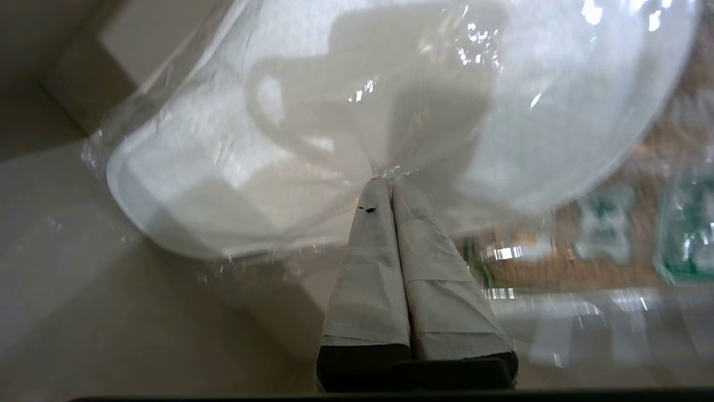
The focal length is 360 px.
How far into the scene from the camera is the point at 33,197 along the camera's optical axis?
0.680 ft

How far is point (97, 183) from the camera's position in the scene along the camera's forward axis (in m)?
0.240

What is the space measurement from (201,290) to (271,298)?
52 mm

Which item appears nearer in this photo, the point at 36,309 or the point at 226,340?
the point at 36,309

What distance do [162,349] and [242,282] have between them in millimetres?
71

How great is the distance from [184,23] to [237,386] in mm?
237

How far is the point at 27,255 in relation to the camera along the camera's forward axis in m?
0.194

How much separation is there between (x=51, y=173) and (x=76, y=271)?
0.063m

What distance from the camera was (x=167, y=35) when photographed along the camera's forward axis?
20.4 centimetres

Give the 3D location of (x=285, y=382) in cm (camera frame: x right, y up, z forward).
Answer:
(-5.8, -14.2, 29.2)

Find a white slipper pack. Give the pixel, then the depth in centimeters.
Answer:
[290, 128], 19.5 centimeters

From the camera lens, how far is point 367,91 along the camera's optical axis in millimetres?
186

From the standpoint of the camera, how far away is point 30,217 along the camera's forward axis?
202 mm

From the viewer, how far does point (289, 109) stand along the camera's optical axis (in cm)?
19.2

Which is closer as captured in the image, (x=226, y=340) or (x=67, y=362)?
(x=67, y=362)

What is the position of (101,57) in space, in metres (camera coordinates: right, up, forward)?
(-0.155, 0.090, 0.218)

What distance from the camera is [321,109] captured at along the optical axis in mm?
189
